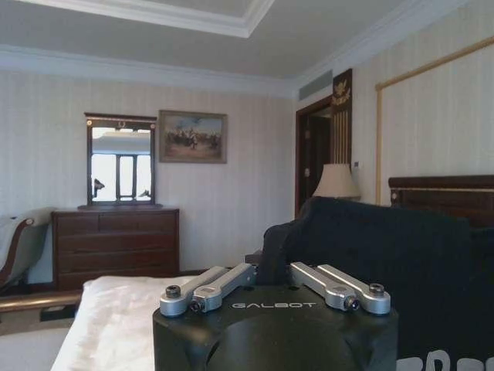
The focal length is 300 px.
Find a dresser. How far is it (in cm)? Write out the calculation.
Pixel: (116, 243)
Endpoints: (53, 248), (179, 247)
Apparent span = √((179 − 53)² + (248 − 247)²) = 126 px
Physical span ≈ 114.8 cm
Depth = focal length × physical span ÷ apparent span = 300 × 114.8 ÷ 126 = 273.3 cm
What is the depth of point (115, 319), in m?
1.146
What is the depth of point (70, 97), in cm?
319.1
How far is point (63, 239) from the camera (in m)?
2.797
